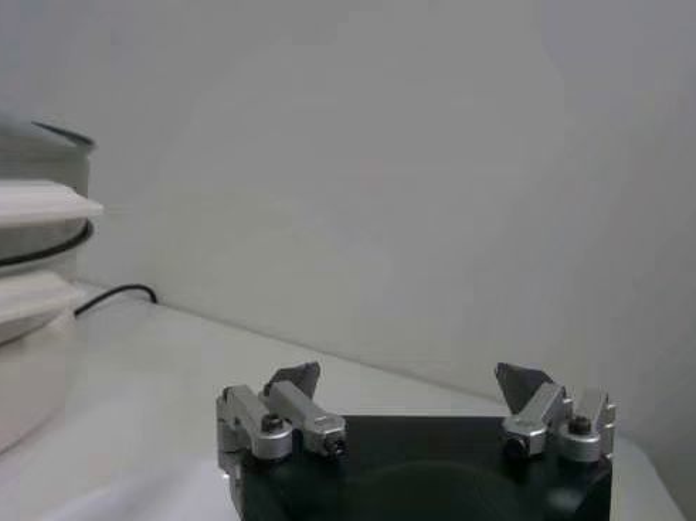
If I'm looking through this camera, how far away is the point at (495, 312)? Approximately 20.4 inches.
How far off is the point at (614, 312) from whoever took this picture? 18.8 inches from the camera.
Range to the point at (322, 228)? Close to 22.2 inches.
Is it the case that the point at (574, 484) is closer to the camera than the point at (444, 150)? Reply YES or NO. YES
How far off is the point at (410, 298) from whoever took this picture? Estimated at 21.5 inches.
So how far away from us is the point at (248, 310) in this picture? 24.4 inches from the camera.
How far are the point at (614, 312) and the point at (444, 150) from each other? My estimate is 10.0 inches.
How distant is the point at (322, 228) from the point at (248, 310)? Around 6.1 inches.
